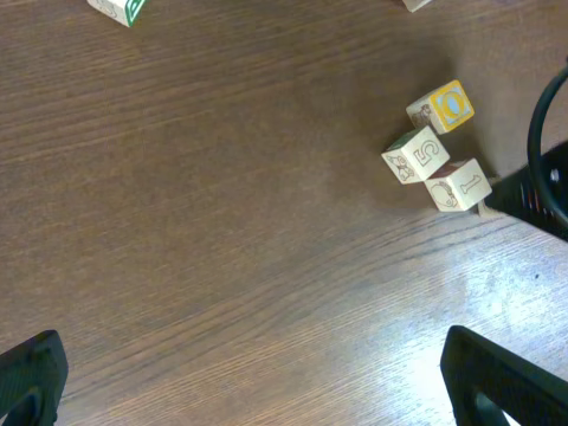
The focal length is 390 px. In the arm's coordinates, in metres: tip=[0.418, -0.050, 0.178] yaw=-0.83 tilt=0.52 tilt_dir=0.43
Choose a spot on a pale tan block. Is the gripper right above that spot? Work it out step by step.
Pale tan block: pixel (417, 155)
Spot straight below the gripper: (211, 269)
Gap right in the picture: about 0.148 m
Gap up in the picture: about 0.084 m
Picture right, in the arm's axes = (cos(yaw), sin(yaw)) = (cos(-0.83), sin(-0.83)) = (0.675, -0.738)
Picture up, in the arm's axes = (-sin(yaw), cos(yaw)) = (0.738, 0.675)
Move = gap right * picture right + gap up * picture up = 0.148 * (0.675, -0.738) + 0.084 * (0.738, 0.675) = (0.162, -0.053) m
Target = tip + move = (0.418, -0.050) + (0.162, -0.053) = (0.580, -0.103) m
Length of the move = sqrt(0.162^2 + (-0.053)^2) = 0.170 m
Lined up (within 0.02 m)? 0.170 >= 0.02, so no
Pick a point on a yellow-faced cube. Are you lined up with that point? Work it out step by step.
Yellow-faced cube: pixel (443, 110)
Spot straight below the gripper: (211, 269)
Gap right in the picture: about 0.170 m
Gap up in the picture: about 0.119 m
Picture right, in the arm's axes = (cos(yaw), sin(yaw)) = (cos(-0.83), sin(-0.83)) = (0.675, -0.738)
Picture up, in the arm's axes = (-sin(yaw), cos(yaw)) = (0.738, 0.675)
Move = gap right * picture right + gap up * picture up = 0.170 * (0.675, -0.738) + 0.119 * (0.738, 0.675) = (0.203, -0.045) m
Target = tip + move = (0.418, -0.050) + (0.203, -0.045) = (0.621, -0.095) m
Length of the move = sqrt(0.203^2 + (-0.045)^2) = 0.208 m
Lined up (within 0.02 m)? 0.208 >= 0.02, so no
